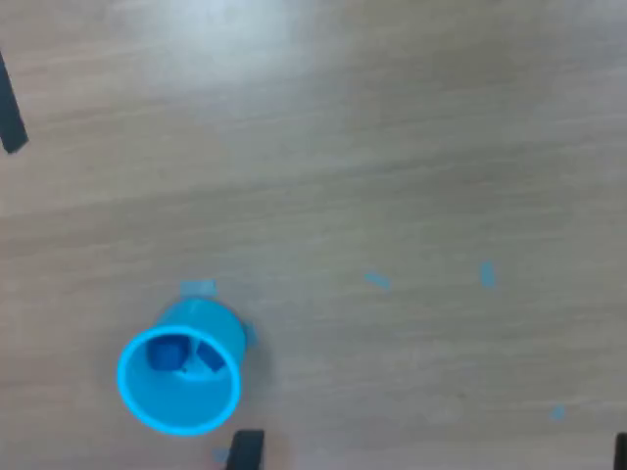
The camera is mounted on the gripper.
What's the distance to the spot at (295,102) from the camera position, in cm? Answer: 47.6 centimetres
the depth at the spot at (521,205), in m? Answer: 0.491 metres
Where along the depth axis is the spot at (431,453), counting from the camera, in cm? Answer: 57.5 centimetres
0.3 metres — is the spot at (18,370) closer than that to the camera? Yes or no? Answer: No
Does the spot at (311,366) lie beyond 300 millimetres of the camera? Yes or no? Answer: Yes
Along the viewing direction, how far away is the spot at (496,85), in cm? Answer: 46.3 centimetres
